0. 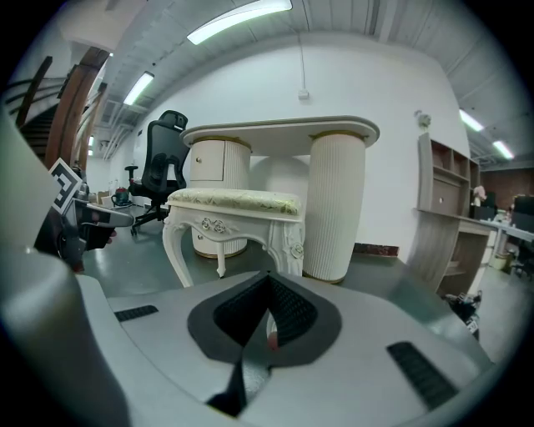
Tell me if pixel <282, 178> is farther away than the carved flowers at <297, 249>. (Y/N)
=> Y
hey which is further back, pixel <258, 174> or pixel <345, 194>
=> pixel <258, 174>
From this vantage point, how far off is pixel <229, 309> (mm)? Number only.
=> 65
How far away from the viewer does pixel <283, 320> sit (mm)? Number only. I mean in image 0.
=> 80
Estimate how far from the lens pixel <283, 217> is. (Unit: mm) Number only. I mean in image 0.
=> 215
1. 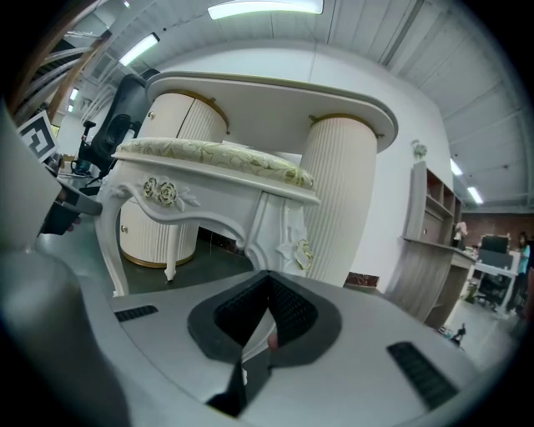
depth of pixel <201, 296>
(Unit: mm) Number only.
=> 65
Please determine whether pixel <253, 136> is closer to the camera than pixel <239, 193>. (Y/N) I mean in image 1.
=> N
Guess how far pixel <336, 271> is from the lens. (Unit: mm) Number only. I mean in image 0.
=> 560
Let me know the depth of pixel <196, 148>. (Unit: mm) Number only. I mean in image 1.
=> 119
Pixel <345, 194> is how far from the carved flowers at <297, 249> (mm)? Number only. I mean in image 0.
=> 420
